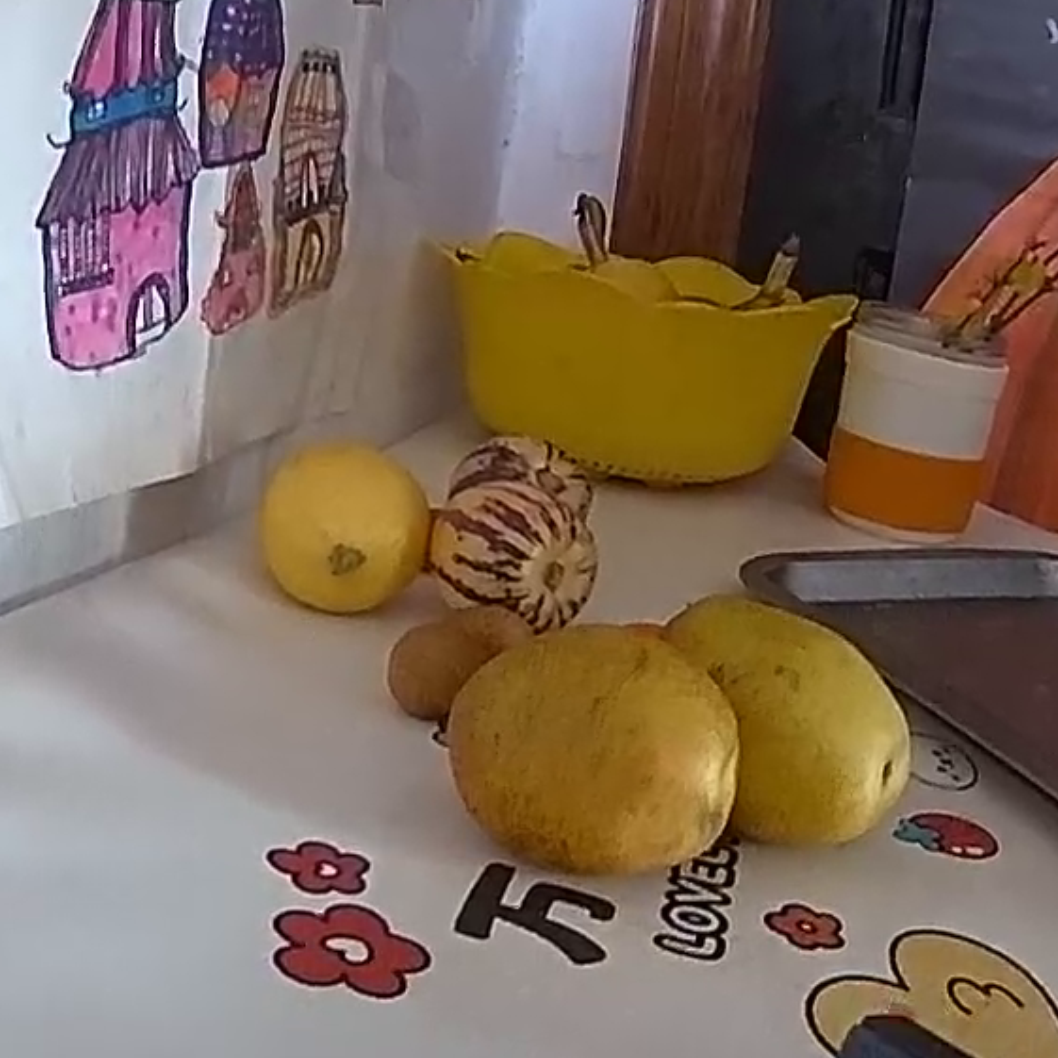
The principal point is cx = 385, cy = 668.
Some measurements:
x, y, z in inches of the lemon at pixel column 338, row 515 relative to the camera (x right, y down, z forward)?
-0.6, -2.1, 16.8
Estimate the offset from the camera to the orange-and-white cup in inches, expressed along x right, y down, z forward.
10.0, -5.1, 24.6
